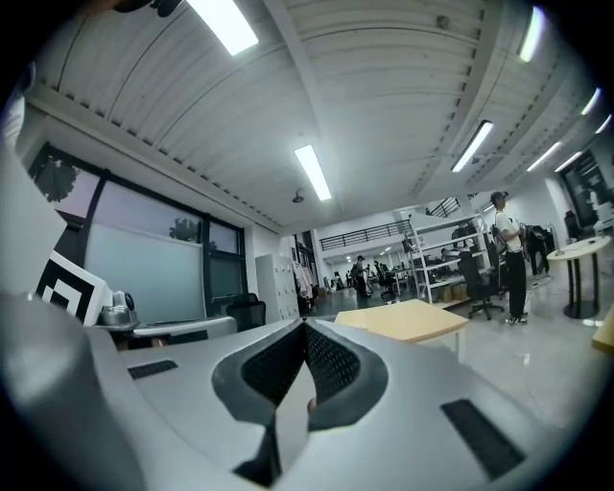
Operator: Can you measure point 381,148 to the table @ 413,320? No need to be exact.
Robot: 2.2 m
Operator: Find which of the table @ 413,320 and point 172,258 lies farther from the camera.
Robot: Point 172,258
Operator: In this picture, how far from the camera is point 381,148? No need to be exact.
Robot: 1.7 m
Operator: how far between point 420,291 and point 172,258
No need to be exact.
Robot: 4.7 m
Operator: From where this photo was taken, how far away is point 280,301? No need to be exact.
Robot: 2.5 m
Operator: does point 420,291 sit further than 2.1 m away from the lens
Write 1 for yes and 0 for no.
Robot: 1
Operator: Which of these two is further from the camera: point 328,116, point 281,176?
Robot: Point 281,176
